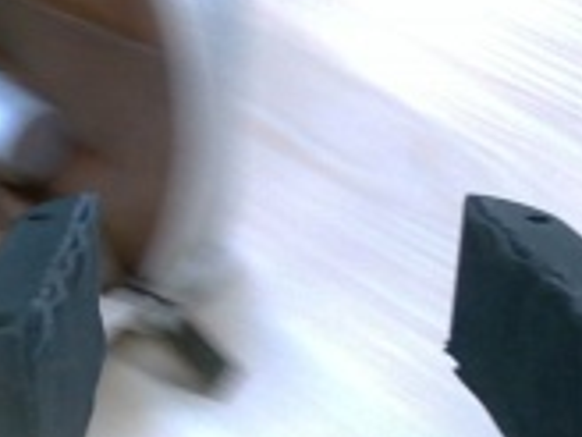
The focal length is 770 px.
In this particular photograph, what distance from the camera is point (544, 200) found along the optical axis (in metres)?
0.228

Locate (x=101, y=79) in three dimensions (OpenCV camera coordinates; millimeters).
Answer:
(-45, -33, 180)

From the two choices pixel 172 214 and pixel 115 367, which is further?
pixel 115 367

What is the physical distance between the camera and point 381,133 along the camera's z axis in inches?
9.56

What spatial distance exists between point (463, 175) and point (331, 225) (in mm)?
43

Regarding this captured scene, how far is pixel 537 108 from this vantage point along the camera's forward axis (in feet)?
0.822

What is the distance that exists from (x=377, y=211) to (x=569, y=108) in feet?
0.246

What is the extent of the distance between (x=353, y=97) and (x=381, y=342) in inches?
3.45

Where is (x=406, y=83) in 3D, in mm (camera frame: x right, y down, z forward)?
(37, -44, 257)

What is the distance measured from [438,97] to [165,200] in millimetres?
116

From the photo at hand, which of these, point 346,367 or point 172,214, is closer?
point 172,214

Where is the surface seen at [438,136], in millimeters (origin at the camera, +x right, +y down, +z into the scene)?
(45, -25, 243)

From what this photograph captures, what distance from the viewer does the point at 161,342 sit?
19.6 cm

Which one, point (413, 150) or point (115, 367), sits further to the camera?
point (413, 150)

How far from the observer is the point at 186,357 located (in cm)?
19.4

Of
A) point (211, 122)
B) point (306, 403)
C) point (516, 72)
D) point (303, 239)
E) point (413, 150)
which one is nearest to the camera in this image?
point (211, 122)

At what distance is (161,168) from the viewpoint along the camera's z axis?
6.72 inches

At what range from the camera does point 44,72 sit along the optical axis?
195mm

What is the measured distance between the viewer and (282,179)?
9.08 inches

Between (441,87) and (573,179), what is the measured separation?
0.166ft

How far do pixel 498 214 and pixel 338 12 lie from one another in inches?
7.62

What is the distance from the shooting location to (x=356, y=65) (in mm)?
261

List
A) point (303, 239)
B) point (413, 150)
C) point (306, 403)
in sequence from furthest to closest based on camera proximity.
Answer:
1. point (413, 150)
2. point (303, 239)
3. point (306, 403)
